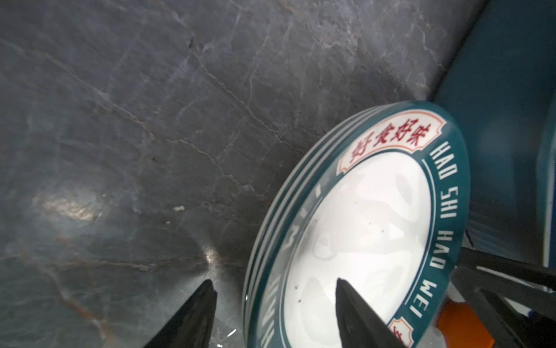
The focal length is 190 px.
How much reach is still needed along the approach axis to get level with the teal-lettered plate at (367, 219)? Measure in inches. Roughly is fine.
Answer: 2 inches
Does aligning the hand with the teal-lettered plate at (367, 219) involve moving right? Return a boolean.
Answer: true
